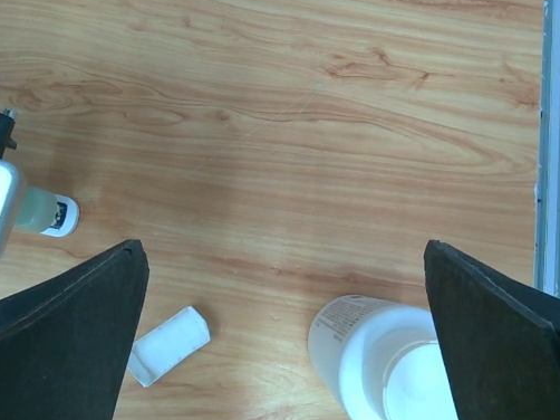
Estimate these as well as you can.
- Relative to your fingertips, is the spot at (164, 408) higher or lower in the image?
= lower
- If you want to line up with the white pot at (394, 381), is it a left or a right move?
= right
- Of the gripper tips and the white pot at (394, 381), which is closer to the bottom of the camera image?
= the white pot at (394, 381)
